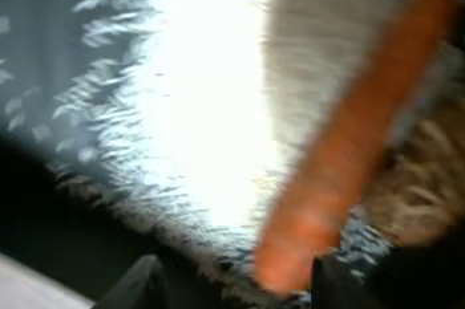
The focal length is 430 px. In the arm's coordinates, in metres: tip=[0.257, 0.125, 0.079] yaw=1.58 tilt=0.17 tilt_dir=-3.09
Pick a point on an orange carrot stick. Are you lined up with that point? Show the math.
Orange carrot stick: pixel (354, 125)
Spot straight below the gripper: (236, 148)
Gap right in the picture ≈ 0.045 m
Gap up in the picture ≈ 0.013 m
Picture right, in the arm's axes = (cos(yaw), sin(yaw)) = (cos(1.58), sin(1.58)) = (-0.009, 1.000)
Picture up, in the arm's axes = (-sin(yaw), cos(yaw)) = (-1.000, -0.009)
Move = gap right · picture right + gap up · picture up = 0.045 · (-0.009, 1.000) + 0.013 · (-1.000, -0.009) = (-0.013, 0.045) m
Goal = tip + move = (0.257, 0.125) + (-0.013, 0.045) = (0.244, 0.170) m
Length of the move = √((-0.013)² + 0.045²) = 0.047 m
Lined up (within 0.02 m)? 0.047 ≥ 0.02, so no
